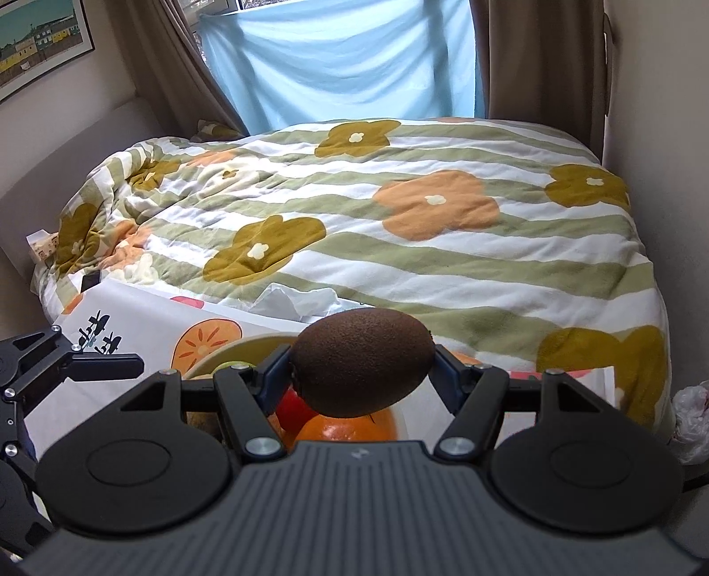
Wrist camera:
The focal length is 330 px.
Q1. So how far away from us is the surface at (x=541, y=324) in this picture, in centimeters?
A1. 44.7 cm

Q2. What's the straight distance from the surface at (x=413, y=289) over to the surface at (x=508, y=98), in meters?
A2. 0.963 m

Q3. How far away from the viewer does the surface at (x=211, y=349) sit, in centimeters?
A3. 31.0 cm

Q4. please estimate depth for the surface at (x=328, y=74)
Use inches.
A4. 52.4 in

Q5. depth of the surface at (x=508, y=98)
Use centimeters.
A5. 104.1 cm

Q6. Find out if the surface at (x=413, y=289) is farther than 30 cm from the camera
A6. Yes

